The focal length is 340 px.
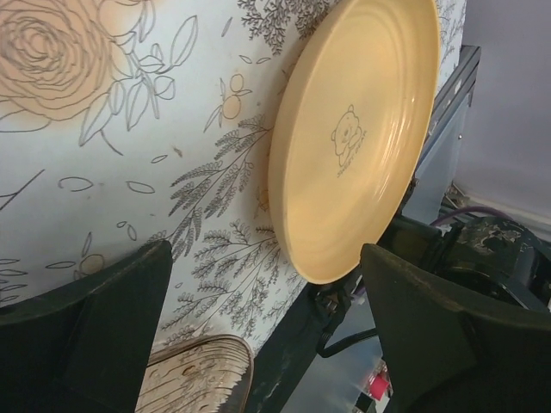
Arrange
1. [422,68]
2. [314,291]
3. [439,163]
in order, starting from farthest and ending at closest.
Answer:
1. [439,163]
2. [314,291]
3. [422,68]

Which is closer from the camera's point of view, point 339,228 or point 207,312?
point 207,312

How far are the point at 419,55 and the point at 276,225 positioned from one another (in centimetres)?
18.0

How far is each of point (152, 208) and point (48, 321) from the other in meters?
0.08

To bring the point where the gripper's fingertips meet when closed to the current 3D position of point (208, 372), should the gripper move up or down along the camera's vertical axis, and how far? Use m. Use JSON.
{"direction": "down", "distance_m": 0.086}

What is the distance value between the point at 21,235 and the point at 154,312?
0.05 metres

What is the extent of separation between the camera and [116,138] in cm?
12.0

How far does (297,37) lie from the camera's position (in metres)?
0.17

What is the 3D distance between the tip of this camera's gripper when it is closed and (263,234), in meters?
0.06

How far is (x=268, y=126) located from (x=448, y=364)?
0.14 meters

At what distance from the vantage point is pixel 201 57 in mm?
134

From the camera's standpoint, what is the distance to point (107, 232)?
5.09 inches

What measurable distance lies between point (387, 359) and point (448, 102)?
1.315 ft

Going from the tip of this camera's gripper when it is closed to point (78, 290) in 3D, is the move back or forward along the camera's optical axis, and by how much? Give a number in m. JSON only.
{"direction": "back", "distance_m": 0.058}

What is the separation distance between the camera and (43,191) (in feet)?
0.35

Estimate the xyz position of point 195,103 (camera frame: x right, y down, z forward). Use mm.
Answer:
(-30, -44, 140)

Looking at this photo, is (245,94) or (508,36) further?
(508,36)

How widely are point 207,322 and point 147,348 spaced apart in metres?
0.07

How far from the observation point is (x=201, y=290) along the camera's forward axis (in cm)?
18.4

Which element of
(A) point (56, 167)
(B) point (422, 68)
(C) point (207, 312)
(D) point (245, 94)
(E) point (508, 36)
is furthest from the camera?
(E) point (508, 36)

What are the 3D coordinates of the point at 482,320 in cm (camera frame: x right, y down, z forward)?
(4.3, 2.2, 6.7)

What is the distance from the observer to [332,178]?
0.800 feet

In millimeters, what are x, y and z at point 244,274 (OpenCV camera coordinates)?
(-15, 40, 209)

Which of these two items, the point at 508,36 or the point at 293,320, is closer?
the point at 293,320

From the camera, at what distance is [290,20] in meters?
0.16

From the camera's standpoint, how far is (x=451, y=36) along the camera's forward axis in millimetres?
345

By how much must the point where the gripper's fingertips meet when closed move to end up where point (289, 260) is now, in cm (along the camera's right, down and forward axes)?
(1.3, 1.1, 4.2)
